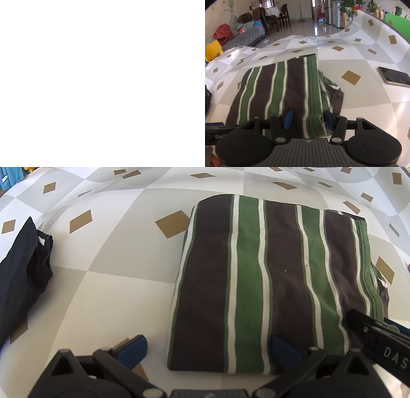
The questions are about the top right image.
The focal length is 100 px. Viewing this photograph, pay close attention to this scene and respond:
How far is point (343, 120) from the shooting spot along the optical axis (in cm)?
8.4

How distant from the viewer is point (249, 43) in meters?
1.27

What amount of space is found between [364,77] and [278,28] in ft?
9.19

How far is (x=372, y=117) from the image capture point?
154 mm

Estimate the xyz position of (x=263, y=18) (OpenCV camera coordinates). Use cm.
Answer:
(-104.8, -165.0, 156.8)

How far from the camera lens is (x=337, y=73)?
0.25 m

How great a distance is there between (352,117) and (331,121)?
94 mm

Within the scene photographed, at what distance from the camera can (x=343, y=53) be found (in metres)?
0.33

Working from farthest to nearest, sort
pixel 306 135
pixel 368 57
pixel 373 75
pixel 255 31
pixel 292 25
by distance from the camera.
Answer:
1. pixel 292 25
2. pixel 255 31
3. pixel 368 57
4. pixel 373 75
5. pixel 306 135

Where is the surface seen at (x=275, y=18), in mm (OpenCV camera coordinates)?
(-872, -1892, 1926)

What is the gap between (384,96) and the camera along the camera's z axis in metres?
0.18

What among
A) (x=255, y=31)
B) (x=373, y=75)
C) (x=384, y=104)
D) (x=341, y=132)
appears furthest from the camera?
(x=255, y=31)

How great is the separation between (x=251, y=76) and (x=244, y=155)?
0.763 feet

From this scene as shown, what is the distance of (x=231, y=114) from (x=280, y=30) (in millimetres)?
2919

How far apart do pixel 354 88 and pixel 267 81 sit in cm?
20.7

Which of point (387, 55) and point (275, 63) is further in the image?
point (387, 55)

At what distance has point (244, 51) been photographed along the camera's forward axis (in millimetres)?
686

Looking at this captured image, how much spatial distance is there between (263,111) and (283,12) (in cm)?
312.5

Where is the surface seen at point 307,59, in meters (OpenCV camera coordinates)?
(-0.001, -0.069, 0.214)

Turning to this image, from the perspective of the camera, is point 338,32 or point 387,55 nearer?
point 387,55

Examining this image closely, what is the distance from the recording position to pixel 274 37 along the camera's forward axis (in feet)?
5.86

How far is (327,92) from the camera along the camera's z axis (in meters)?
0.19
